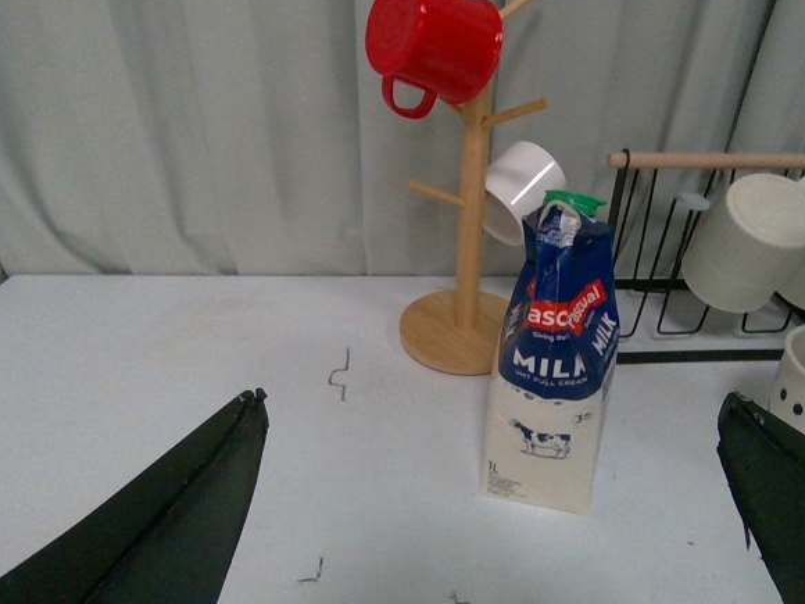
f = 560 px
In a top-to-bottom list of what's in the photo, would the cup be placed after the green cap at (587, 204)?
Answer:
No.
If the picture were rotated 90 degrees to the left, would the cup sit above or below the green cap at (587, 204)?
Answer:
Below.
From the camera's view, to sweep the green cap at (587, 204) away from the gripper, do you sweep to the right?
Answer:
Yes.
